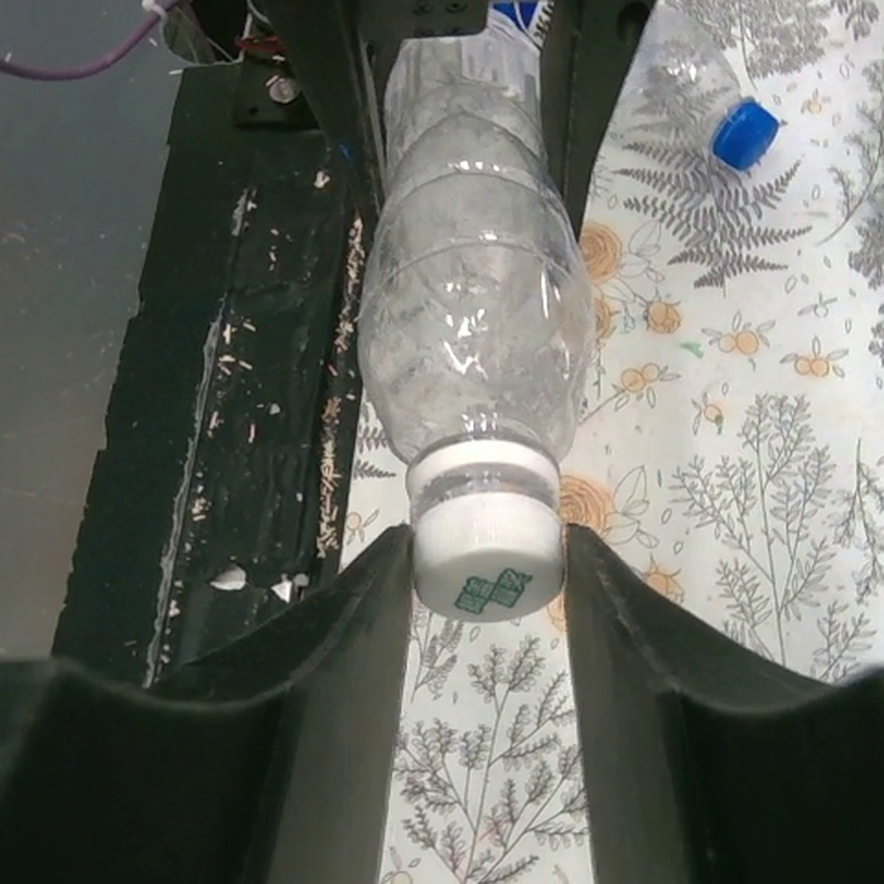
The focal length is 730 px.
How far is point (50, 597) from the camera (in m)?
0.361
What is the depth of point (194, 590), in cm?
35.6
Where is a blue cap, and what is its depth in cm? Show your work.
Pixel: (746, 133)
Opposite edges: (724, 120), (765, 151)
Apparent size = sqrt((765 - 724)^2 + (151 - 120)^2) = 51 px
True size ≈ 2.7 cm
Distance = focal length * true size / apparent size = 730 * 2.7 / 51 = 38.6 cm
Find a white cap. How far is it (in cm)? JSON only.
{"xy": [488, 551], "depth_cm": 13.1}
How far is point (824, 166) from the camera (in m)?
0.393
